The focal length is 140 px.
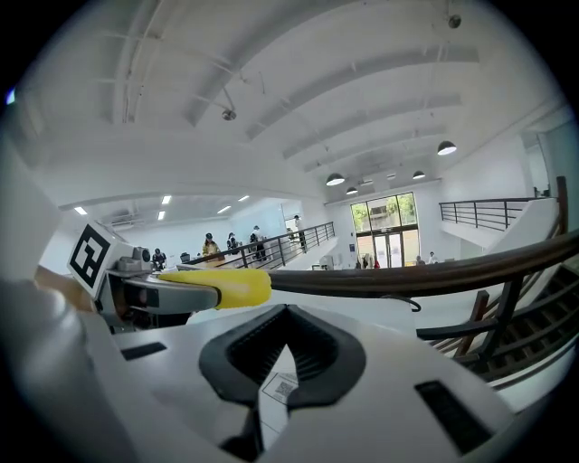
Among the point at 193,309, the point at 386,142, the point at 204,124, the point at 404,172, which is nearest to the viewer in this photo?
the point at 193,309

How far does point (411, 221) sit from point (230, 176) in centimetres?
794.2

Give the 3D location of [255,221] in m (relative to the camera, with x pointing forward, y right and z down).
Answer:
(5.845, -1.474, -0.589)

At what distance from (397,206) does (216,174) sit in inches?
301.22

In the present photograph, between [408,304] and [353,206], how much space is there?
741.5 centimetres

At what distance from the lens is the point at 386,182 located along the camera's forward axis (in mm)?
4919

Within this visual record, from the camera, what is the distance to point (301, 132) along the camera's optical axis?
3.271 metres

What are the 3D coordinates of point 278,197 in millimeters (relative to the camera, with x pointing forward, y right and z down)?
(4116, -345, -1140)

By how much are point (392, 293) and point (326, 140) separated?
171.15 inches

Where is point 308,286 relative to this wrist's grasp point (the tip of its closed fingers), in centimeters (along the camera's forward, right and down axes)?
(33.9, 7.0, 12.2)

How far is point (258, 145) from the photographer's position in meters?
3.317

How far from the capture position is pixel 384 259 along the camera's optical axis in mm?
6572

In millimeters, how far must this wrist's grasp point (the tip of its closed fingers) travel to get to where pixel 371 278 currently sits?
341

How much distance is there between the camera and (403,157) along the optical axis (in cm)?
440.5

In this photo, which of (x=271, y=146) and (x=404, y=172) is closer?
(x=271, y=146)

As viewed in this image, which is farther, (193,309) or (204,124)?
(204,124)

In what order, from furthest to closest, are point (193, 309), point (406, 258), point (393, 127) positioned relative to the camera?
point (406, 258), point (393, 127), point (193, 309)

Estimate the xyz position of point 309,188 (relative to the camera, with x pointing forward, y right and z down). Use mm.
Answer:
(5570, 863, -1946)

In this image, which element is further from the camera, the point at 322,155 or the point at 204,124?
the point at 322,155

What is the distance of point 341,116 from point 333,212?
16.010 feet

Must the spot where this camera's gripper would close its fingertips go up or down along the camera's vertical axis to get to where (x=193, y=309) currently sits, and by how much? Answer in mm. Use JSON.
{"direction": "down", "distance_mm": 23}

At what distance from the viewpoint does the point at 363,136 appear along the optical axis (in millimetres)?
3394

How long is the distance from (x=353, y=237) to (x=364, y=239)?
0.638 m

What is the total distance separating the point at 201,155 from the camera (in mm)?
2141

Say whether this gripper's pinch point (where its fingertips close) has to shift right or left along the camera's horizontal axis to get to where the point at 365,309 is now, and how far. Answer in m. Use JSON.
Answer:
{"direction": "right", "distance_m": 0.160}

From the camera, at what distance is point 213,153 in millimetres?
2341

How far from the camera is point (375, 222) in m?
6.452
